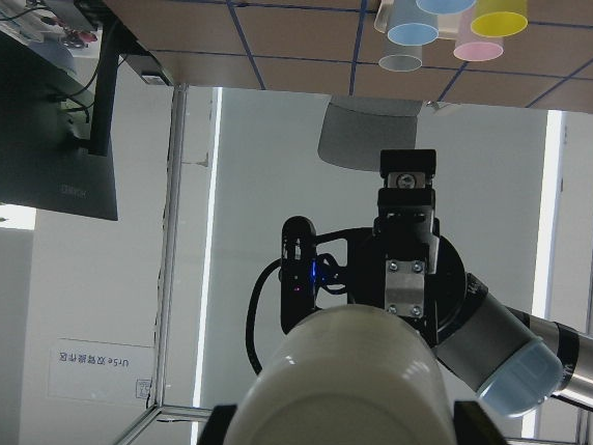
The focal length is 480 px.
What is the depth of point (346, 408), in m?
0.12
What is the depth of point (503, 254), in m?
2.40
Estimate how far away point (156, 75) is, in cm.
127.7
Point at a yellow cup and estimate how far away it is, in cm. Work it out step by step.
Pixel: (498, 18)
Endpoints: (474, 18), (527, 18)
Apparent size = 527 − 474 = 53 px
Real size ≈ 7.0 cm
Distance = focal length × real size ÷ apparent size = 480 × 7.0 ÷ 53 = 63.4 cm
